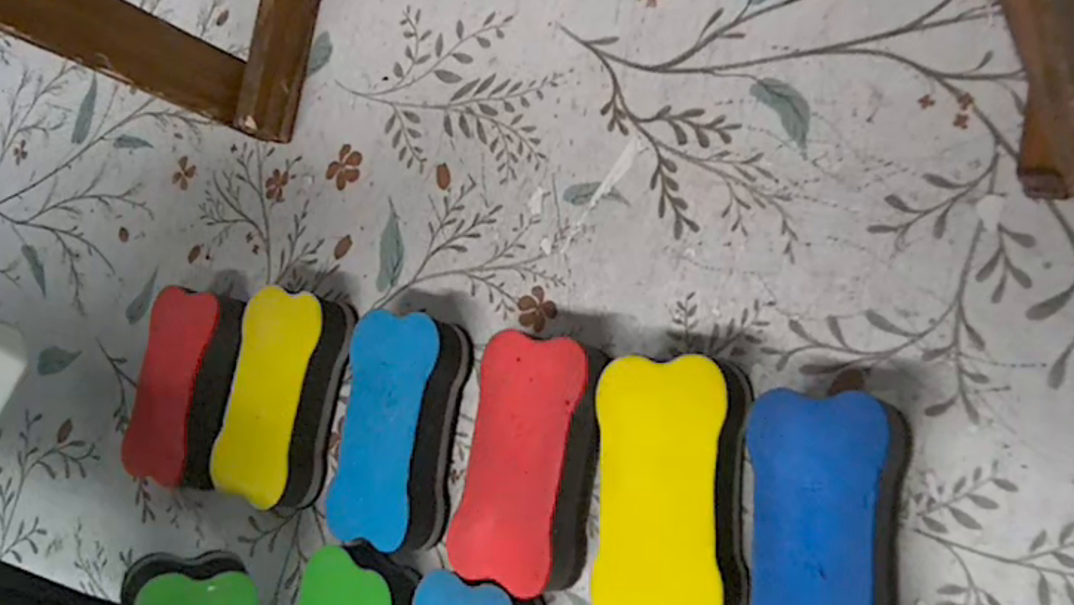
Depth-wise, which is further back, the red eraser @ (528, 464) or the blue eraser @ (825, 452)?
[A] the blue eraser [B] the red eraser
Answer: [B]
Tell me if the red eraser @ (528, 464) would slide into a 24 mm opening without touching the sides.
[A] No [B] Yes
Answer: [A]
